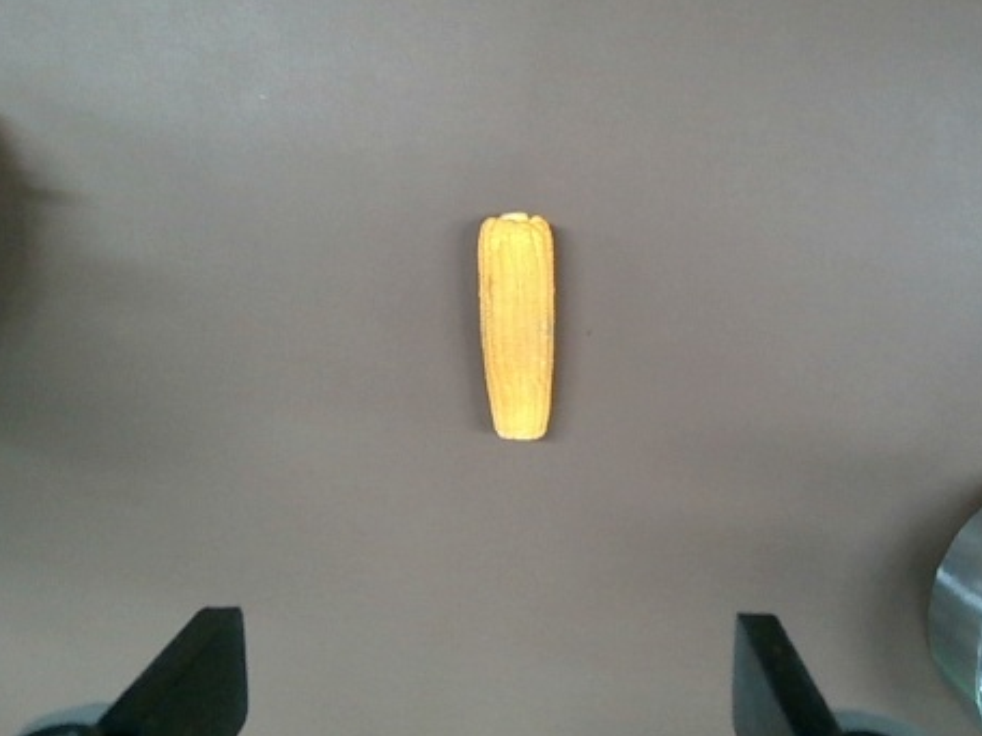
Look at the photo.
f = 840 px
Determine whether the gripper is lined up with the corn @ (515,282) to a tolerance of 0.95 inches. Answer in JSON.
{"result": false}
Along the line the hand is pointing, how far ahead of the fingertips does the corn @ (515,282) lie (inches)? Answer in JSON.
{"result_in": 15.6}
